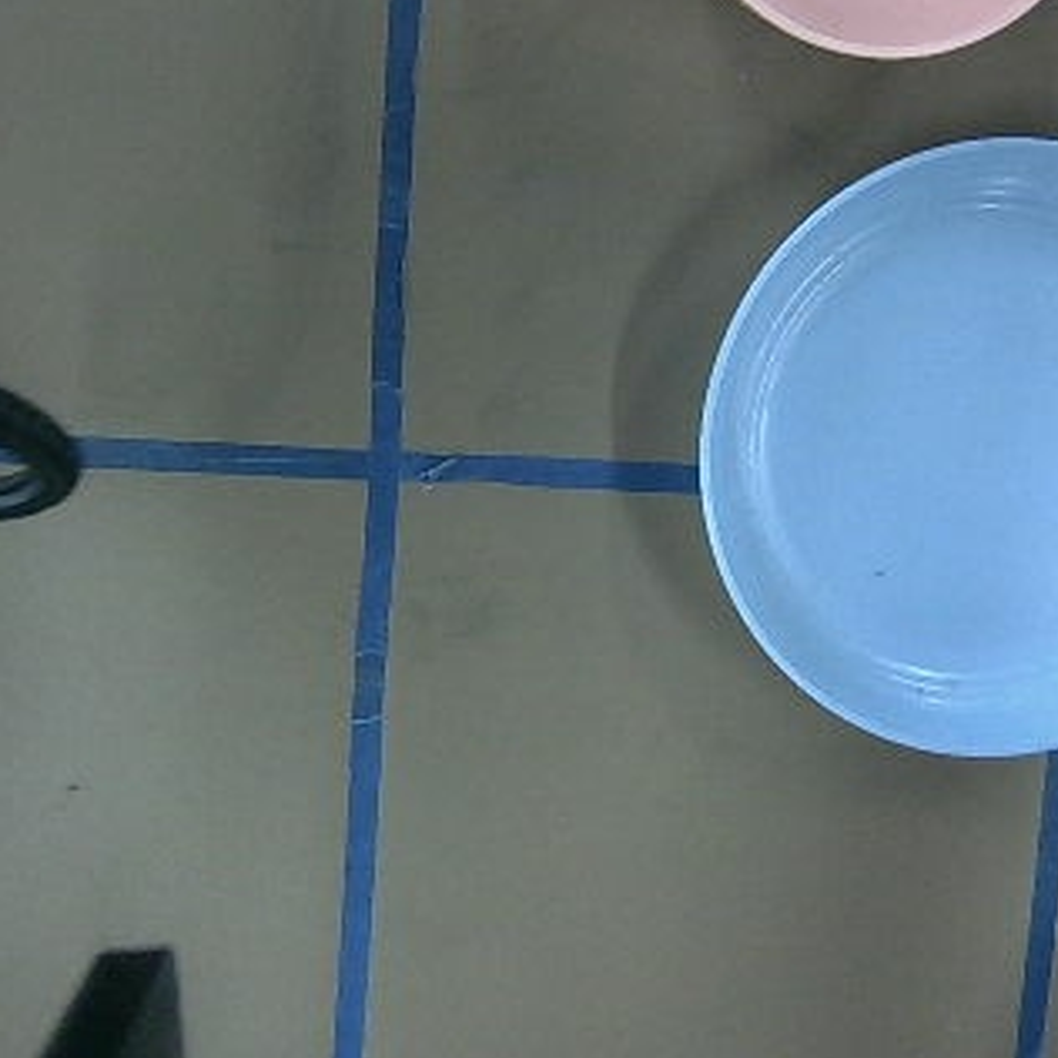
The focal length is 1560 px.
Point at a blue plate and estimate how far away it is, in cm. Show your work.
Location: (1002, 413)
Edge pixels: (999, 138), (999, 754)
Span in pixels = 754 - 138 = 616 px
Real span ≈ 20.3 cm
Distance = focal length · real span / span in pixels = 1560 · 20.3 / 616 = 51.4 cm
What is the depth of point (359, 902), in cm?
51.9
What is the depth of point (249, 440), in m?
0.50
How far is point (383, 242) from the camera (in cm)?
50.0
